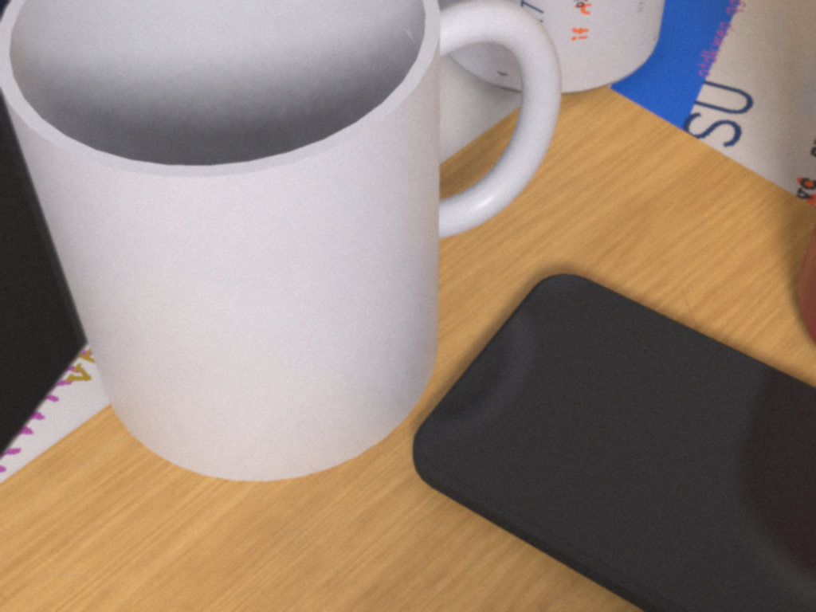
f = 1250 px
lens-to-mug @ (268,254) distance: 244 millimeters
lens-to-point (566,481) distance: 295 millimeters
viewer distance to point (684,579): 278 millimeters
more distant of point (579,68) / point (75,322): point (75,322)
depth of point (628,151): 379 millimeters
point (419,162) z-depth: 258 millimeters
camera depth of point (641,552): 282 millimeters
